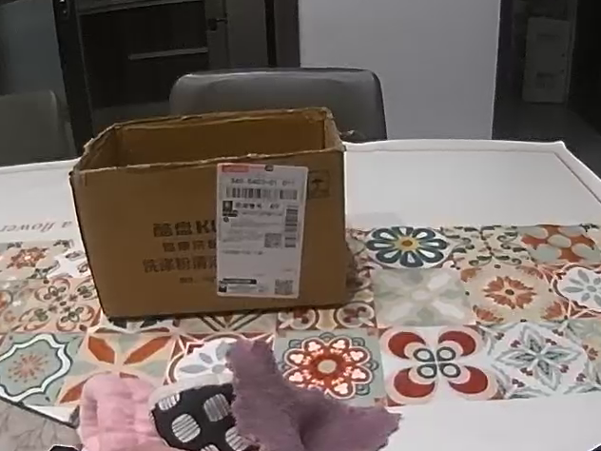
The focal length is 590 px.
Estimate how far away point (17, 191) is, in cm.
80.4
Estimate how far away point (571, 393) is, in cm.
43.4
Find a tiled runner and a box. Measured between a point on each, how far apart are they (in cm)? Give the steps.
Tiled runner: at (504, 311), depth ≈ 52.9 cm
Box: at (149, 183), depth ≈ 45.4 cm
Difference across the image ≈ 32.5 cm
Depth difference = 52.9 - 45.4 = 7.5 cm
Total distance = sqrt(difference across the image^2 + depth difference^2) = sqrt(32.5^2 + 7.5^2) = 33.4 cm
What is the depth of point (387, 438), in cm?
40.4
